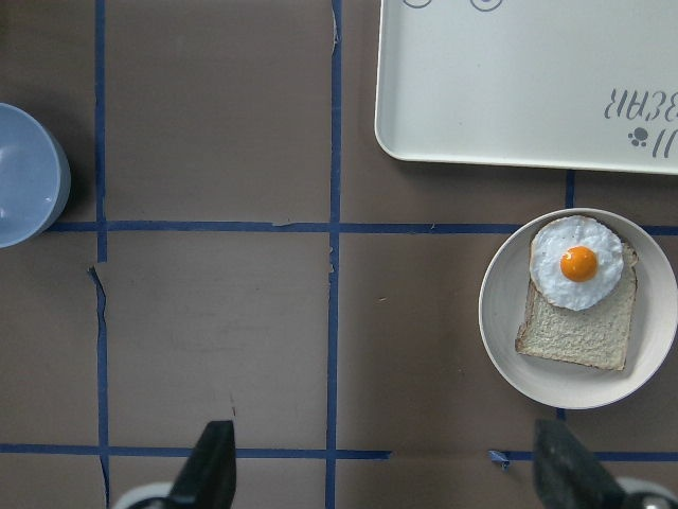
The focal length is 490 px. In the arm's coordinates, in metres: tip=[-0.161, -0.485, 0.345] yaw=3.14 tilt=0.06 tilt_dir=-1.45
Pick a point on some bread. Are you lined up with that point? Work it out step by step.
Bread: at (589, 336)
Spot straight below the gripper: (356, 295)
Error right in the picture ~ 0.234 m
Error up in the picture ~ -0.043 m
Picture right, in the arm's axes = (cos(yaw), sin(yaw)) = (cos(3.14), sin(3.14)) = (-1.000, 0.002)
Picture up, in the arm's axes = (-sin(yaw), cos(yaw)) = (-0.002, -1.000)
Move = error right * picture right + error up * picture up = 0.234 * (-1.000, 0.002) + (-0.043) * (-0.002, -1.000) = (-0.234, 0.043) m
Goal = tip + move = (-0.161, -0.485) + (-0.234, 0.043) = (-0.395, -0.442) m
Length of the move = sqrt((-0.234)**2 + 0.043**2) = 0.238 m
Lined up (within 0.02 m)? 0.238 >= 0.02, so no
